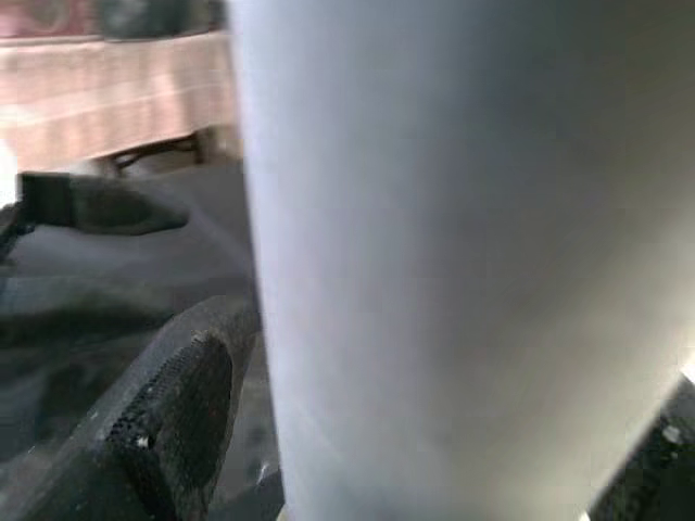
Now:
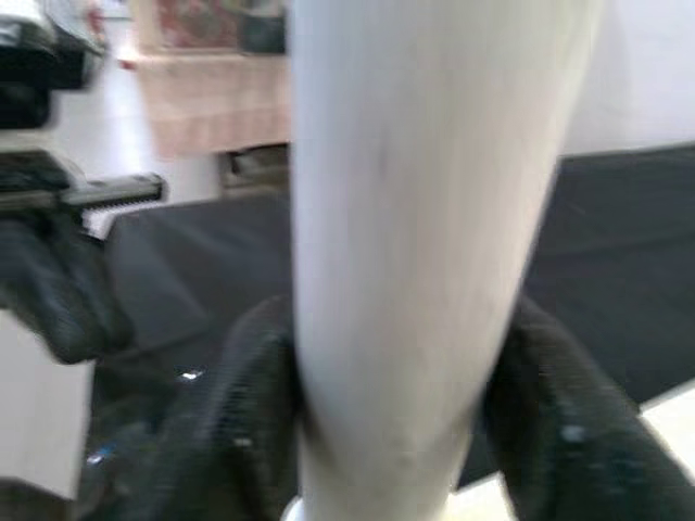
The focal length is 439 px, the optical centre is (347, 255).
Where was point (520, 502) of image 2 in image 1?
on the gripper
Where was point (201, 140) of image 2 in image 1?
[71, 144]
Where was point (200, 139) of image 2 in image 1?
[69, 143]
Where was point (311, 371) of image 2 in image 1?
moved
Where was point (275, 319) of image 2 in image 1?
on the gripper
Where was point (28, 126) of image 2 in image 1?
out of view
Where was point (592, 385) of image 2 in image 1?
on the gripper
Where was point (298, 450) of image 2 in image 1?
on the gripper
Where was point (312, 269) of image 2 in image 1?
moved
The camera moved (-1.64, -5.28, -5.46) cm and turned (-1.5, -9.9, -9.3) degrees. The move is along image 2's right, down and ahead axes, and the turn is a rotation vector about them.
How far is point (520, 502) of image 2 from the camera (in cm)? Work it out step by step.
Match in image 1: it moves with the camera, so can't triangulate
Estimated depth ≈ 6.5 cm
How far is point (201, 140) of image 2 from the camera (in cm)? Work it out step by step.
Match in image 1: (71, 144)
Lens distortion: small
With the camera's turn undone = (71, 144) rotated by (1.5, 9.9, 9.3) degrees = (185, 107)
Disparity in y = 107 - 140 = -33 px
Pixels from centre = 107 - 255 = -148 px
Depth = (focal length × move down - pixels from centre × move ahead) / disparity = (439 × (-5.28) - (-148) × (-5.46)) / (-33) = (-2317.92 - 808.08) / (-33) = -3126 / (-33) = 94.7 cm
